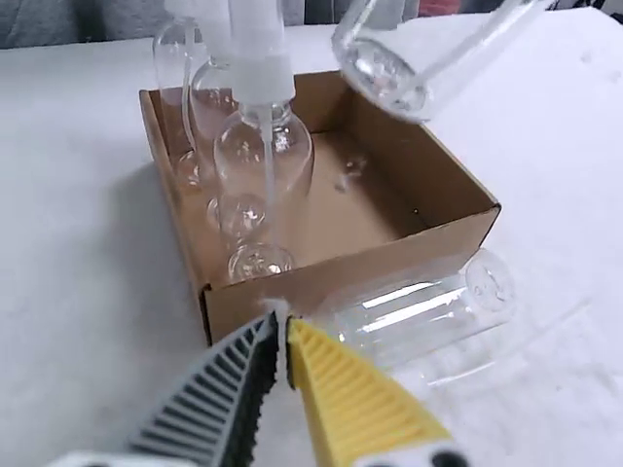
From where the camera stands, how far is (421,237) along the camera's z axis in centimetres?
21.5

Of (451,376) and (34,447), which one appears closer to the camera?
(34,447)

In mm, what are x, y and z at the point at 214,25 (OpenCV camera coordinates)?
(-39, -84, 177)

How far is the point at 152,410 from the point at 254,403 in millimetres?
23

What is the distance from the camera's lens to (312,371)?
10.5cm

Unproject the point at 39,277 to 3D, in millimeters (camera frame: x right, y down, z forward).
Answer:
(-140, 22, 225)

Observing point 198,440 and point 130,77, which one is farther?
point 130,77

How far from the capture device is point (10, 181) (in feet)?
0.88

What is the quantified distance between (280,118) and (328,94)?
0.15 metres

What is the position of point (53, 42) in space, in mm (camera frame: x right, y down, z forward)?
(-225, -167, 381)

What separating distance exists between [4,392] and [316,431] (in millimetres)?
162

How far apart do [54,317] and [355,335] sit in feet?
0.48

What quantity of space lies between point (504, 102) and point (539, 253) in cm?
18.1

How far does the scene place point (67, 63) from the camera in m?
0.36

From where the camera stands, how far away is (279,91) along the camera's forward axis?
0.16 meters

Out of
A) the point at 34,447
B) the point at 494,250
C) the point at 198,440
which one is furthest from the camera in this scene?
the point at 494,250

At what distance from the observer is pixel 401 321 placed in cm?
23.0

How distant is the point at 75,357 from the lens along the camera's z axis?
19.9 cm

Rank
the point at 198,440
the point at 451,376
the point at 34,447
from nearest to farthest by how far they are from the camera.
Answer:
the point at 198,440, the point at 34,447, the point at 451,376

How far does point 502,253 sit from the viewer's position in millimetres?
270

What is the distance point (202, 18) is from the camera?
17.6cm

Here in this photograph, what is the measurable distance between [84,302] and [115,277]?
0.74 inches

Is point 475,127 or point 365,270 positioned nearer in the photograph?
point 365,270
